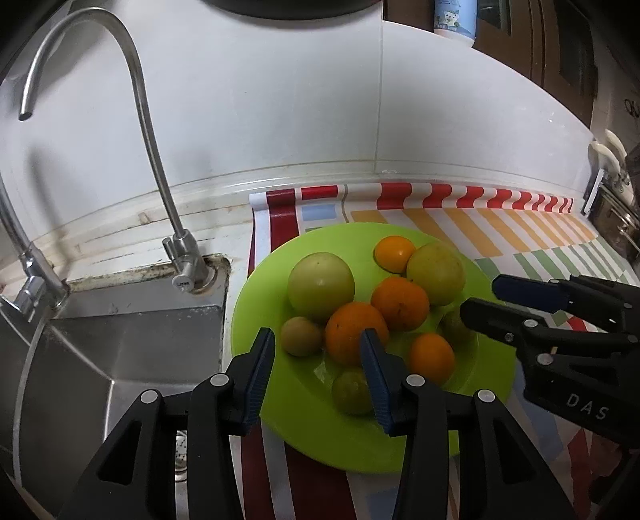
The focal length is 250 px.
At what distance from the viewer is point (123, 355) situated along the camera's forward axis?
178 mm

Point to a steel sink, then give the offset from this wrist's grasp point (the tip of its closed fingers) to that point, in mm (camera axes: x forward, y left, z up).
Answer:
(119,352), offset (50, 200, -47)

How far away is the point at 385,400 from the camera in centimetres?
7.3

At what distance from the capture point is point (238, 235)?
10.92 inches

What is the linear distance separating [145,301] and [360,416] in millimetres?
244

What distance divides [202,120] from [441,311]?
30.4 cm

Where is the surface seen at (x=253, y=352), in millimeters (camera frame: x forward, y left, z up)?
(96, 27, -34)

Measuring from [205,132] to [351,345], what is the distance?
0.258 m

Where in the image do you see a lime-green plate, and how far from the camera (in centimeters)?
(492, 372), 13.1 centimeters

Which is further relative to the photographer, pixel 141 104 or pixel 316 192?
pixel 316 192

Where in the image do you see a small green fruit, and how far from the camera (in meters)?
[300, 335], 0.151 meters

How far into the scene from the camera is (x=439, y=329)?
0.172m

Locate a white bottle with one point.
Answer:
[456, 20]

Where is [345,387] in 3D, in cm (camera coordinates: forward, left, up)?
(12.2, -1.5, -6.2)

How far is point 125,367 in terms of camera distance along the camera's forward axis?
0.169 m

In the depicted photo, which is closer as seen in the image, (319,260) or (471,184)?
(319,260)

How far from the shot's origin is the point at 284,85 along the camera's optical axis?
20.1 cm

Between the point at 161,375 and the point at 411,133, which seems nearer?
the point at 161,375

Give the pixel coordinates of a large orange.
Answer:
(354, 332)

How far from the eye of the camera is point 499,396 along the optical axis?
0.115 metres

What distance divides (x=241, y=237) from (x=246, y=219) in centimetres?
3.1

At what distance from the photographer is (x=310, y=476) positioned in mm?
106
